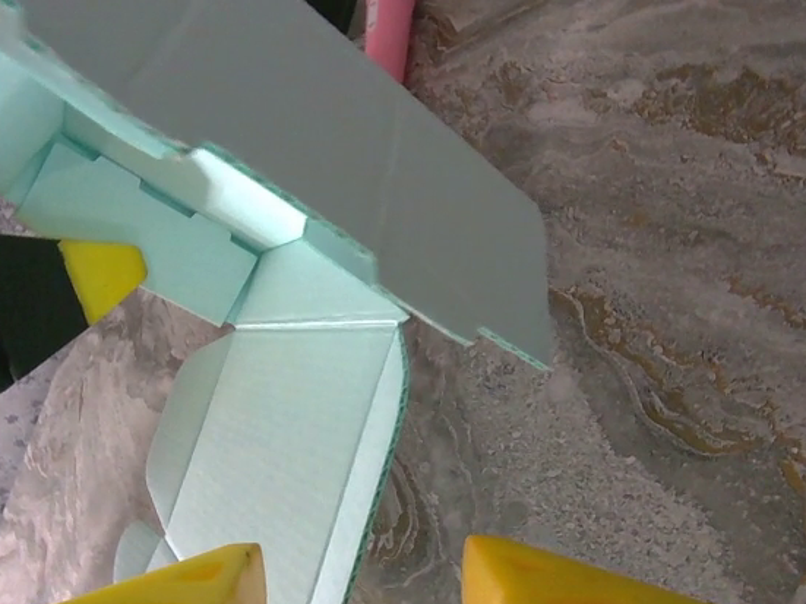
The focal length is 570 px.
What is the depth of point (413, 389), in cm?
28.7
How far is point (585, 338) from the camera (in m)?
0.231
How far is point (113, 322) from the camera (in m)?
0.598
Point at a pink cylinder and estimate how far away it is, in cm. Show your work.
Location: (386, 51)
Edge pixels: (365, 37), (408, 41)
Size in the image = √((408 - 365)² + (41 - 37)²) = 43 px
Physical size ≈ 2.6 cm
Depth = focal length × physical size / size in the image = 570 × 2.6 / 43 = 34.5 cm
